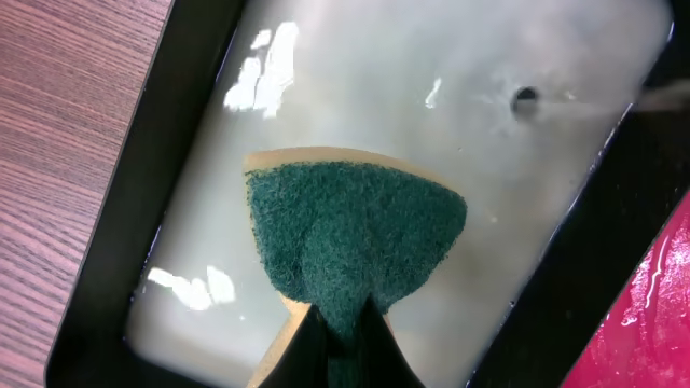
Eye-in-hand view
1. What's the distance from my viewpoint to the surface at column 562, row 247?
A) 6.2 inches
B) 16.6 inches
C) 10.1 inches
A) 6.2 inches
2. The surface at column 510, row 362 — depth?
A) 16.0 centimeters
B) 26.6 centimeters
A) 16.0 centimeters
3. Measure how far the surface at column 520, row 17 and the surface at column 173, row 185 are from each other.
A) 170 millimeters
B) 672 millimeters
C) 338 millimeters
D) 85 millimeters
A) 170 millimeters
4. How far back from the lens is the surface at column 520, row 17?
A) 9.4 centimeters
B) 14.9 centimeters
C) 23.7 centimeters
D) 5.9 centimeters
B) 14.9 centimeters
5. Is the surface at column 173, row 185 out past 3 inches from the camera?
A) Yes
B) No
A) Yes
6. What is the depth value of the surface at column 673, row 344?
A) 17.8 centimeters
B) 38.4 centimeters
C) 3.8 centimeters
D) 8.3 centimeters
A) 17.8 centimeters
